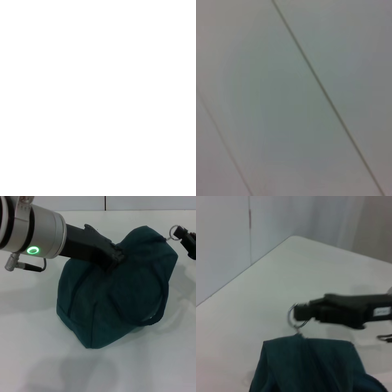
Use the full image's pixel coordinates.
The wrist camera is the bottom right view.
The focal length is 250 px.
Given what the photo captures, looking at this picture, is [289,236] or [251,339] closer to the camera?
[251,339]

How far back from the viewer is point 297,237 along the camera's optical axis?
2.562 ft

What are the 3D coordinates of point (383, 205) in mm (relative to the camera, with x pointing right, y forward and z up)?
(453, 1297, 447)

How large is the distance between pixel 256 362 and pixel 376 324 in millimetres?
255

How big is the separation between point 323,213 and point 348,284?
41.1 centimetres

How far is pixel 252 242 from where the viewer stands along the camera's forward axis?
0.597 m

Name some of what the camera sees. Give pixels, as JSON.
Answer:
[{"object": "bag", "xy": [311, 363]}, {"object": "metal ring", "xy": [288, 315]}]

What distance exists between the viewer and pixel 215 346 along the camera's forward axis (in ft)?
1.435

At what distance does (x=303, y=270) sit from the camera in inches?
25.53

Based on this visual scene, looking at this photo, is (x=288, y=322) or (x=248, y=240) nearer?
(x=288, y=322)

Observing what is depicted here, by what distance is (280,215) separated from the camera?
66.3 centimetres

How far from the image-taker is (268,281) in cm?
59.8

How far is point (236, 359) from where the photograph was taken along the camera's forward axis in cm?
42.0

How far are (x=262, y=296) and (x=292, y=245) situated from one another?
0.252 meters

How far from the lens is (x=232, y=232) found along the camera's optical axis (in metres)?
0.516

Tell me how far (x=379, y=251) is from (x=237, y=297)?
1094 millimetres

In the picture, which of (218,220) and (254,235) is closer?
(218,220)

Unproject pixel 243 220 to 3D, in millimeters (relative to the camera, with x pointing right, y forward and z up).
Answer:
(-108, 533, 159)
